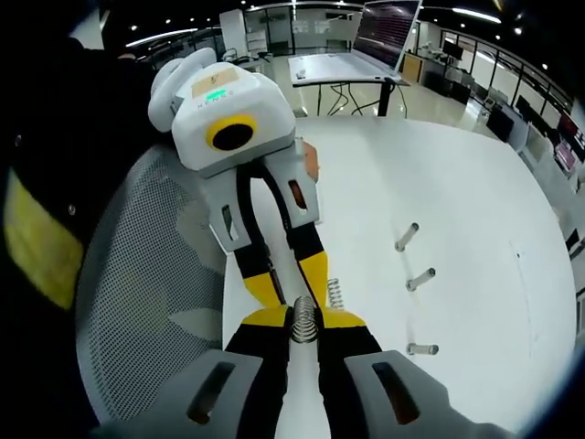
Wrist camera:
Straight-line distance, the surface at (267, 112) to the surface at (142, 303): 9.1 inches.
Straight-line distance, the surface at (134, 241) to the surface at (191, 185): 5.0 inches.
Straight-line distance, the surface at (388, 297) to the surface at (347, 314): 6.5 inches.
From the look of it, the surface at (388, 297) is 8.8 inches from the camera.
